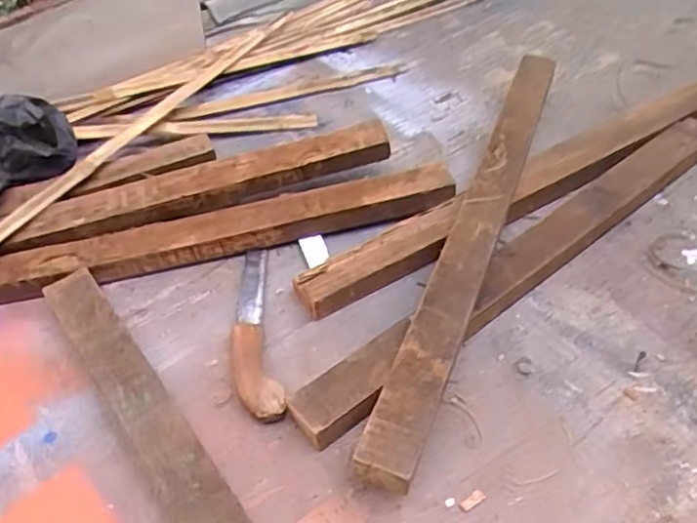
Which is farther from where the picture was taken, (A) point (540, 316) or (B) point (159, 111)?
(B) point (159, 111)

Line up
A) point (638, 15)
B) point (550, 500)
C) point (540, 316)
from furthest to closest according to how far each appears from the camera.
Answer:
1. point (638, 15)
2. point (540, 316)
3. point (550, 500)

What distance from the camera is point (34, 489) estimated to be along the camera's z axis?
662 mm

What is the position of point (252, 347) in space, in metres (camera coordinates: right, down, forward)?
(-0.112, 0.100, 0.726)

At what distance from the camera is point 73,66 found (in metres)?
1.03

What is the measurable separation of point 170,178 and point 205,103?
10.37 inches

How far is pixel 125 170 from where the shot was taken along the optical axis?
950 mm

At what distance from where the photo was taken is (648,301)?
2.577 feet

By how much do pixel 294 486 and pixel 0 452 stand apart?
1.068 ft

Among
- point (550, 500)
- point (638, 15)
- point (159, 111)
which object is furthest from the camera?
point (638, 15)

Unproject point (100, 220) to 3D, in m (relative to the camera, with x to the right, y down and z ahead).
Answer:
(-0.345, -0.058, 0.868)

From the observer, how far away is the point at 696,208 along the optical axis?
0.89 meters

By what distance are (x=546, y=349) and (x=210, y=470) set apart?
0.41 m

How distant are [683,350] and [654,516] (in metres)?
0.21

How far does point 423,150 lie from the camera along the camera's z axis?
1019 millimetres

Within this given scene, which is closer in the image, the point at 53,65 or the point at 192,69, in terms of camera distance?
the point at 53,65

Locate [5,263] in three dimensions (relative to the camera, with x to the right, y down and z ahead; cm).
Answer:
(-46.0, 0.3, 83.7)

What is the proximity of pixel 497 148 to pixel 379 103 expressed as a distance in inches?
11.85

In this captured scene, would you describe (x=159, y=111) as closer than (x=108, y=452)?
No

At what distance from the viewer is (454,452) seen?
0.66 meters

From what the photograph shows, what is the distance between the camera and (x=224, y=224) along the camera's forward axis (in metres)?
0.85

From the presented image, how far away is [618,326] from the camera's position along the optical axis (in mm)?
761

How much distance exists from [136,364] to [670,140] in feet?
2.69
